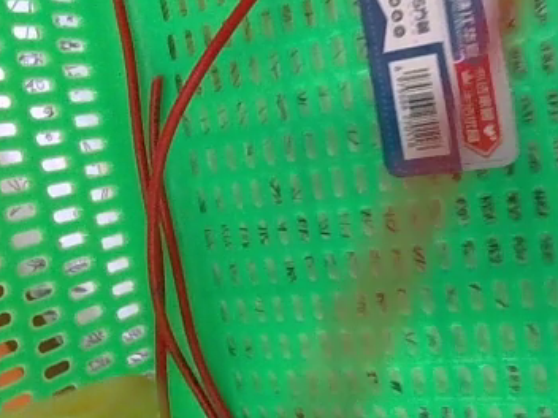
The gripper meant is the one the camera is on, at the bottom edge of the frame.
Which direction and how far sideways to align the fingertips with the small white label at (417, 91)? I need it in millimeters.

Right: 12 mm

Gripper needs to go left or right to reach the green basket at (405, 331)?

Right

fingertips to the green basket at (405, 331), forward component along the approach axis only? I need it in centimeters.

About 6.8 cm

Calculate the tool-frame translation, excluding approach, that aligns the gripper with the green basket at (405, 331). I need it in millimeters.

Right: 10 mm; down: 44 mm

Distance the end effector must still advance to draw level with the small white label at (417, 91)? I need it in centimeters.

About 8.3 cm

